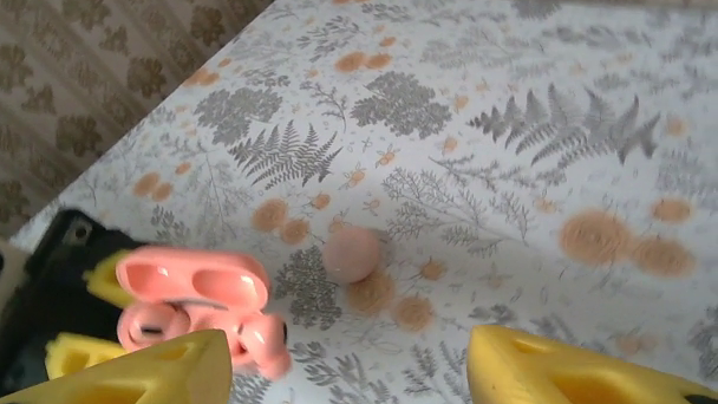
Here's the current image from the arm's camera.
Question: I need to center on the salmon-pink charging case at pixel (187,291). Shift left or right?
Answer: left

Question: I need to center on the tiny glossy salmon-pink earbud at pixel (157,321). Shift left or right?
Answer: left

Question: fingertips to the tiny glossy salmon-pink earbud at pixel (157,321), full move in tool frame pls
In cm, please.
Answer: left 7, down 5, forward 6

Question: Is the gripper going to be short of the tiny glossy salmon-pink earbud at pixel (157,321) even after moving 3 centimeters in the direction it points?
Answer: yes

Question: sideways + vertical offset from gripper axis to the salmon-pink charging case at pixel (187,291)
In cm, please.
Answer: left 6, down 4

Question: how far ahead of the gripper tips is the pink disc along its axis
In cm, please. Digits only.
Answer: 25

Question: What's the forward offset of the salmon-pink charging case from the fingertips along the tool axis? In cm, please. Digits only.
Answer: 7

